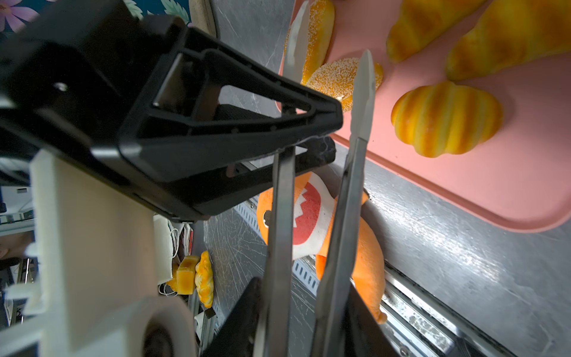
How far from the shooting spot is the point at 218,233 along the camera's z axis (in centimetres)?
59.8

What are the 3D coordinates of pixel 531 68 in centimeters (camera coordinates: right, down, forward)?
(20.4, -8.6, 17.5)

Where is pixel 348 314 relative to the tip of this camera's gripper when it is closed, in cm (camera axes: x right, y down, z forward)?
(1.8, -0.3, -2.3)

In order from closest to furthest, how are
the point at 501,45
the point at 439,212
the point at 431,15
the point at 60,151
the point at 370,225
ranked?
the point at 60,151 → the point at 501,45 → the point at 431,15 → the point at 439,212 → the point at 370,225

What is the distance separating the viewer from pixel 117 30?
0.074 metres

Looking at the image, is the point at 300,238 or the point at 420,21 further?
the point at 300,238

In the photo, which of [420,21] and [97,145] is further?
[420,21]

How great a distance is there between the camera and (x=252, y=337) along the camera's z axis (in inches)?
2.40

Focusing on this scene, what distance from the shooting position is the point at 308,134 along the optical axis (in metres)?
0.088

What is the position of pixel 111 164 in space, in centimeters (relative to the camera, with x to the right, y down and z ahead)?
(-6.3, -0.2, 6.8)

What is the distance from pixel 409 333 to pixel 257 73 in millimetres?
337

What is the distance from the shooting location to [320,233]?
0.256 m

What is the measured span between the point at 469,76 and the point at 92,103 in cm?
27.2

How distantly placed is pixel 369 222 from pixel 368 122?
22.0cm

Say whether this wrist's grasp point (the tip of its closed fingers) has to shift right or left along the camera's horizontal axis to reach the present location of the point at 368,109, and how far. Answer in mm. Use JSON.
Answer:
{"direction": "right", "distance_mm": 36}

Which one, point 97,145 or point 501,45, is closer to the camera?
point 97,145

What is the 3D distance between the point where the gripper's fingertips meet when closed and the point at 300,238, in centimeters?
16.9

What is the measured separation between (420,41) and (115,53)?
0.254 metres

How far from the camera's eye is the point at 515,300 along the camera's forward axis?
0.642ft

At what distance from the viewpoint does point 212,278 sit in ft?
2.138

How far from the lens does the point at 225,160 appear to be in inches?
3.21

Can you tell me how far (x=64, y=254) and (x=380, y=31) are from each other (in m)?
0.320

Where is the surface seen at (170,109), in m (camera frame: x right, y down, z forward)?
(-0.050, -0.023, 0.078)

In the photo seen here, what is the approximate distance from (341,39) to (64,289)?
33.8 centimetres

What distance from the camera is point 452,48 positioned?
19.5 centimetres

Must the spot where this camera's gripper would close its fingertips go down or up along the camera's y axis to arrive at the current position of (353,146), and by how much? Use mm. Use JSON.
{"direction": "up", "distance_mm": 62}

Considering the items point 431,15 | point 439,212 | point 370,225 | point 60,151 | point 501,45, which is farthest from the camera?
point 370,225
